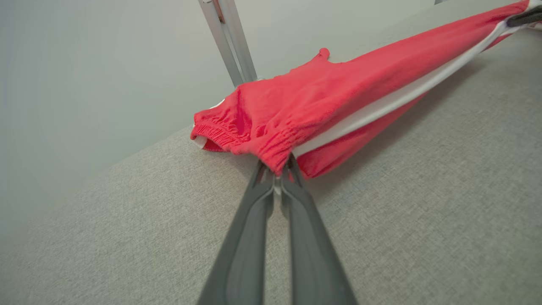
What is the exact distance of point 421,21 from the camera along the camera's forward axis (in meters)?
0.389

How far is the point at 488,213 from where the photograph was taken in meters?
0.136

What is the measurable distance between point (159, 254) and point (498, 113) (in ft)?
1.108

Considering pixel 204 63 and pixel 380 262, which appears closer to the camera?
pixel 380 262

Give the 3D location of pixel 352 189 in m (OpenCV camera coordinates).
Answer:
(0.068, 0.037, 0.171)

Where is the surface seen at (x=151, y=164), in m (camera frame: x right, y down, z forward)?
(-0.158, 0.025, 0.272)

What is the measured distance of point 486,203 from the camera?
14.0cm

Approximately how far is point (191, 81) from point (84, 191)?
0.386 meters

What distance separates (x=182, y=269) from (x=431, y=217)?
190mm

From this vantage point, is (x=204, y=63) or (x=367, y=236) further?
(x=204, y=63)

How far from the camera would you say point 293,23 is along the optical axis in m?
0.614

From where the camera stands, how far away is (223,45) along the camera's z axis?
0.566 m

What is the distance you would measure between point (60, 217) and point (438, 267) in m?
0.390

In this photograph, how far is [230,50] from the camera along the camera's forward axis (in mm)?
579

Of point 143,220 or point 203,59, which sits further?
point 203,59

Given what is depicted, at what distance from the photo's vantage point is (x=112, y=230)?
206 mm

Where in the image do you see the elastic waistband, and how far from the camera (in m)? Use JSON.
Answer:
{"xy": [220, 134], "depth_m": 0.205}

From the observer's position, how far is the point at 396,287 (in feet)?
0.401
